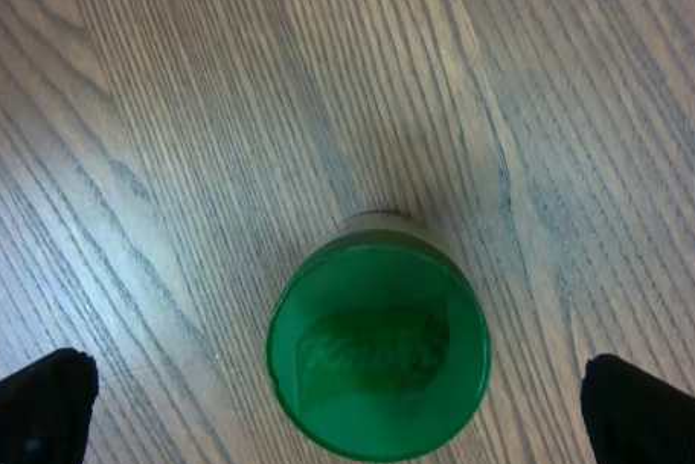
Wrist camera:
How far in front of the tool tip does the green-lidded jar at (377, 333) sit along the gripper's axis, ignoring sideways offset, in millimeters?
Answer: 40 mm
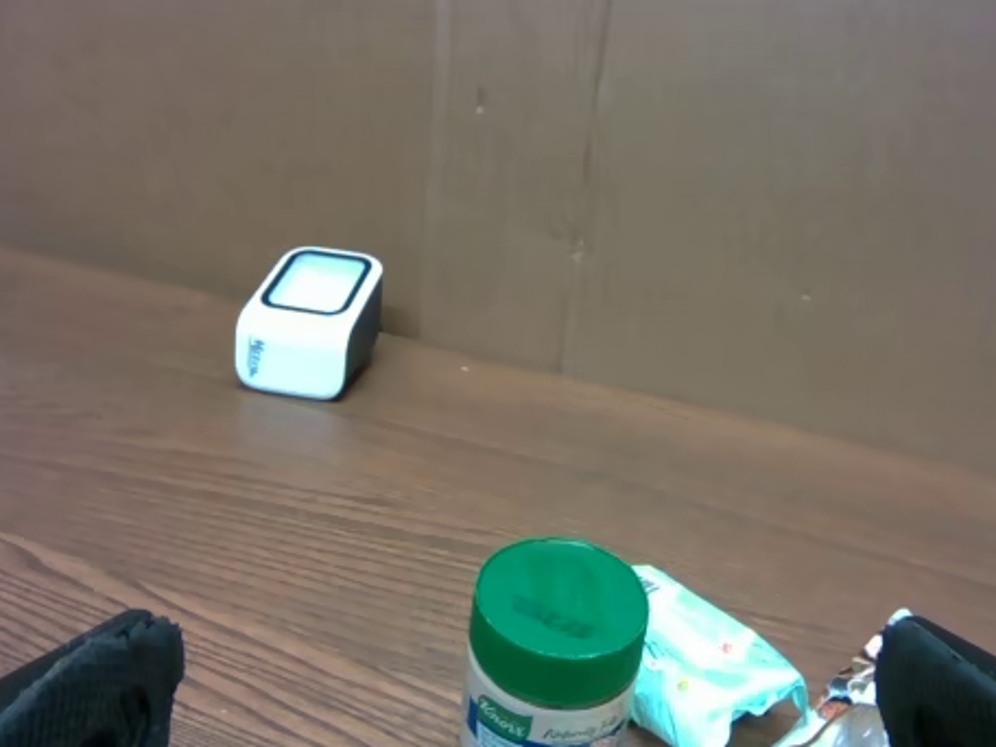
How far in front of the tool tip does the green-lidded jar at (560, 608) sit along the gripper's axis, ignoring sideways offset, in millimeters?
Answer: 124 mm
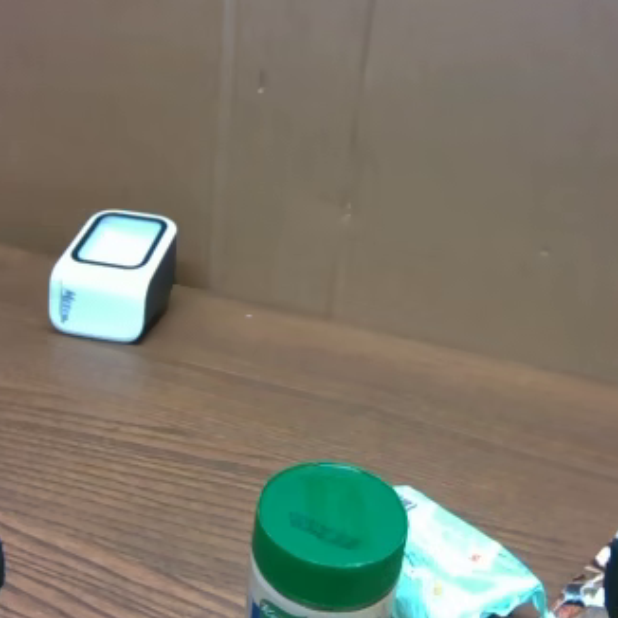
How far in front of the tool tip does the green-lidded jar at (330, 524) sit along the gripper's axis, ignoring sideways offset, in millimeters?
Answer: 124 mm
